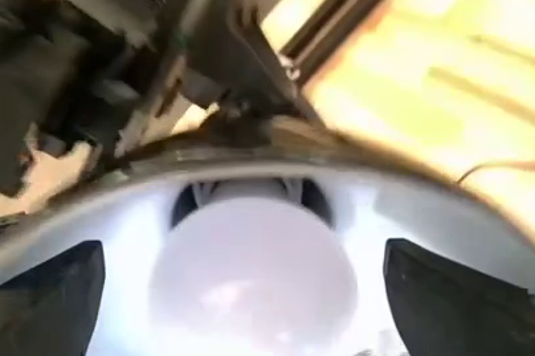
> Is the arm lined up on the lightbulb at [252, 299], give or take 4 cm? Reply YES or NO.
YES.
